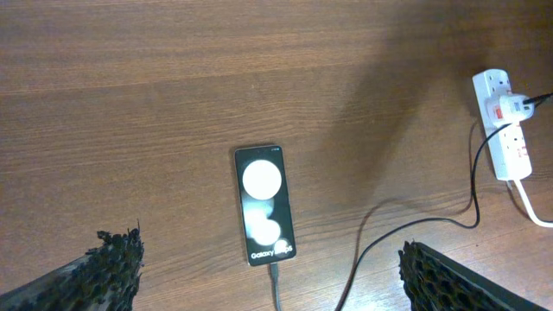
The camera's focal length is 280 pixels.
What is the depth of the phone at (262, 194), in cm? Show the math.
Physical size ≈ 16.4 cm
Endpoints: (256, 147), (272, 262)
Size in pixels = √((272 − 256)² + (262 − 147)²) = 116 px
Distance = focal length × physical size ÷ size in pixels = 280 × 16.4 ÷ 116 = 39.6 cm
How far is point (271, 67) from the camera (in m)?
0.438
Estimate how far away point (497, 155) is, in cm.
51.3
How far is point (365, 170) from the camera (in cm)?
45.5
